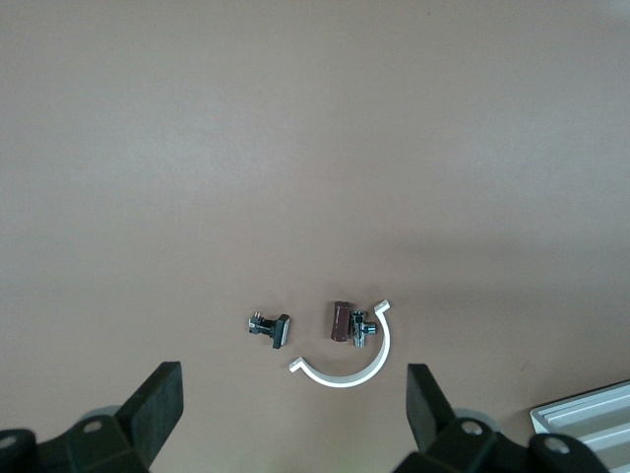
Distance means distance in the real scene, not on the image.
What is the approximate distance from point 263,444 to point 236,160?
1.636 feet

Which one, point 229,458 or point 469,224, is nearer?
point 469,224

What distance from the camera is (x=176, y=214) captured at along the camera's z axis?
0.621 m

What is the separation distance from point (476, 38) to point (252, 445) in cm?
77.5

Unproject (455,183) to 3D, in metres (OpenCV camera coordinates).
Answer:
(0.222, -0.092, 0.616)

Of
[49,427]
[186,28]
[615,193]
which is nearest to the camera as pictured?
[186,28]

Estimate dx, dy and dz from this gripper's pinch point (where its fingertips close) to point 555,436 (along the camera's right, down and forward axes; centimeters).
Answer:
(7.3, -1.1, -6.5)

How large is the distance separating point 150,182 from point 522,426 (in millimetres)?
768

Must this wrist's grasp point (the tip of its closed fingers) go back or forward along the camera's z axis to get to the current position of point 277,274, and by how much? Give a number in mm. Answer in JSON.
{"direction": "forward", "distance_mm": 471}

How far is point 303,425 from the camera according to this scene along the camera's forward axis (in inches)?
26.46

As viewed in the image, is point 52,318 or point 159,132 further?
point 52,318

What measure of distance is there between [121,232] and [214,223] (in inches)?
6.08

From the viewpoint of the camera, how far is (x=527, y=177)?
61.5 cm

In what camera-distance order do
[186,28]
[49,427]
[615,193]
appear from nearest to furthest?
[186,28], [615,193], [49,427]

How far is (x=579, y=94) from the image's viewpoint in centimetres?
59.7

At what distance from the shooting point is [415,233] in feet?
2.057

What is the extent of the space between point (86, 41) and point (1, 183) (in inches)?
10.48

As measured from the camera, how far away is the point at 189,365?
0.657 meters

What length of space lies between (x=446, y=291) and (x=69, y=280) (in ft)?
2.079

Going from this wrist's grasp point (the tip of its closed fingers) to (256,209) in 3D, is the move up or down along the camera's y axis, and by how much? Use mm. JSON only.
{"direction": "up", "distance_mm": 113}

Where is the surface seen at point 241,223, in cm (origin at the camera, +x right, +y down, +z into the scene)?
(-12.5, -2.9, 62.3)

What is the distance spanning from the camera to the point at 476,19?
1.907 feet

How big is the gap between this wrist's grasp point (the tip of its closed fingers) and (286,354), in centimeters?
51.0

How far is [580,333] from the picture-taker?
2.143 feet

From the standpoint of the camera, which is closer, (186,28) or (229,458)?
(186,28)

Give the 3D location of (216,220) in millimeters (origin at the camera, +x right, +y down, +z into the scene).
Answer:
(-166, -33, 623)

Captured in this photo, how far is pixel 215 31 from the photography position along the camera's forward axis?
22.93 inches
